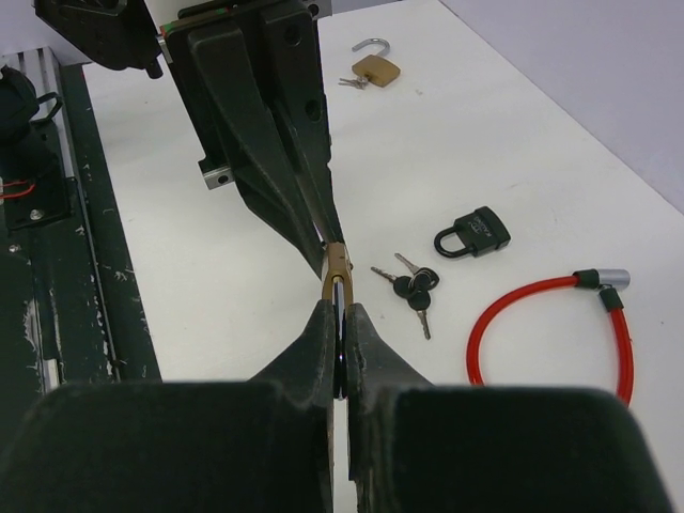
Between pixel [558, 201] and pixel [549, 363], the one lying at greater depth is pixel [558, 201].
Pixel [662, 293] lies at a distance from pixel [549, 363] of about 189 mm.
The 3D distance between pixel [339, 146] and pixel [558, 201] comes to 319 mm.
